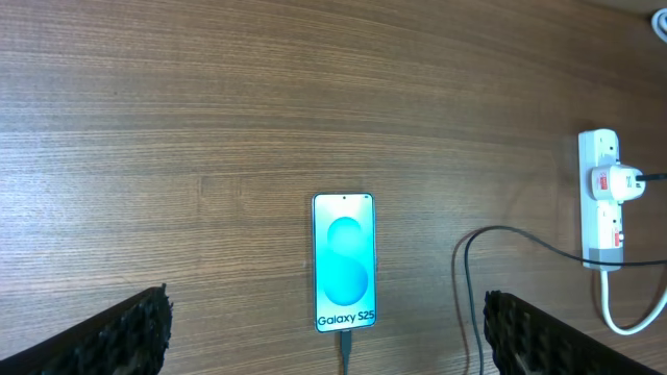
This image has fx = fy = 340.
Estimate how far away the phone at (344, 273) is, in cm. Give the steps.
Real size ≈ 14.3 cm
Opposite edges: (343, 193), (345, 328)
Apparent size = √((345 − 343)² + (328 − 193)²) = 135 px
Depth = focal length × real size ÷ apparent size = 340 × 14.3 ÷ 135 = 36.0 cm
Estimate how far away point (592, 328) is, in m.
0.50
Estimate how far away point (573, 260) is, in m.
0.49
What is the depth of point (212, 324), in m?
0.32
